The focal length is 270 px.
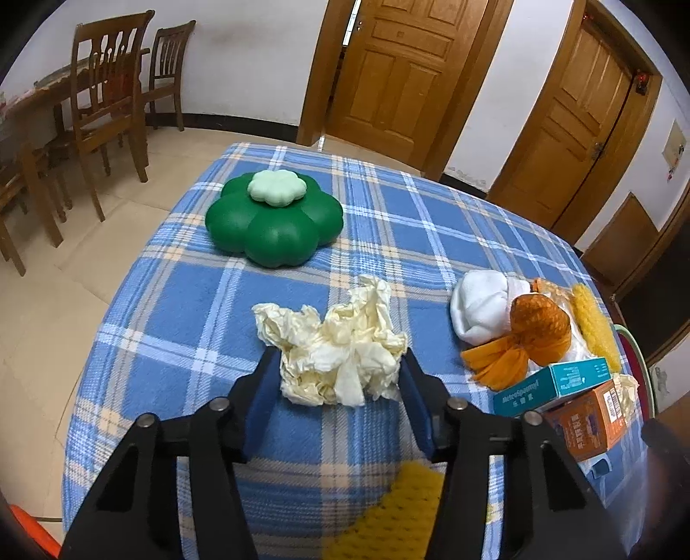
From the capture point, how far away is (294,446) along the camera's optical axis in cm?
10.2

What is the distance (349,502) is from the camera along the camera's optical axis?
8.9cm

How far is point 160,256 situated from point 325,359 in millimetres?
133

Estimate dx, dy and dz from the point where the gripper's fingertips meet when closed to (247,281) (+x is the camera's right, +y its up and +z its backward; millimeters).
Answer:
(-56, 37, -22)

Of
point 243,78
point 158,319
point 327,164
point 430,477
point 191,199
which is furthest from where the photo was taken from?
point 243,78

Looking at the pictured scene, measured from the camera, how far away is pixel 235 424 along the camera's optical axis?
6.9cm

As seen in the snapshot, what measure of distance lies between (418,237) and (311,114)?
1.65 m

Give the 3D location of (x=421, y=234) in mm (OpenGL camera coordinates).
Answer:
(71, 46, -226)

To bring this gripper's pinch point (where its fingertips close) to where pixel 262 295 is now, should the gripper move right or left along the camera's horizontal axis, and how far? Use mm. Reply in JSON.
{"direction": "left", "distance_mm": 45}

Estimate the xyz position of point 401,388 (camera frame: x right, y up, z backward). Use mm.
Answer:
(25, -44, -105)

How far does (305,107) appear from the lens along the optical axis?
1408 mm

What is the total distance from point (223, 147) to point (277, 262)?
1.70 m

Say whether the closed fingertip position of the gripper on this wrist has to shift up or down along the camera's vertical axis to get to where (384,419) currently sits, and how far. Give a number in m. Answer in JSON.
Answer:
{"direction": "down", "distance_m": 0.032}

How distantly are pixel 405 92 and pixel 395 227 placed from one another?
5.793 ft

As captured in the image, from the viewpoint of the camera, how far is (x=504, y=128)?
118.6 cm

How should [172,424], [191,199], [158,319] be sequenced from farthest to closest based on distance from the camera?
1. [191,199]
2. [158,319]
3. [172,424]

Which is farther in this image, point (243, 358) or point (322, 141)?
point (322, 141)

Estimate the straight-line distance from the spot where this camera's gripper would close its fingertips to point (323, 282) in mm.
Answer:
51

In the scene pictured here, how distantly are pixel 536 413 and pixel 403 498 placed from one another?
2.72 inches

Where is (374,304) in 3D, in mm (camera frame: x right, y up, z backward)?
(15, -9, -117)

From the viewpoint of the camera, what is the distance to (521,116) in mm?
1084

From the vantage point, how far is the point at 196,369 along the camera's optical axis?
11.2 centimetres

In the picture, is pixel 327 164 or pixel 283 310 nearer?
pixel 283 310

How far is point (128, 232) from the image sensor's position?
857mm

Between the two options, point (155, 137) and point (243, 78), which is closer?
point (243, 78)

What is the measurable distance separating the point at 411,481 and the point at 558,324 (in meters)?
0.11

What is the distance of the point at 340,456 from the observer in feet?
0.34
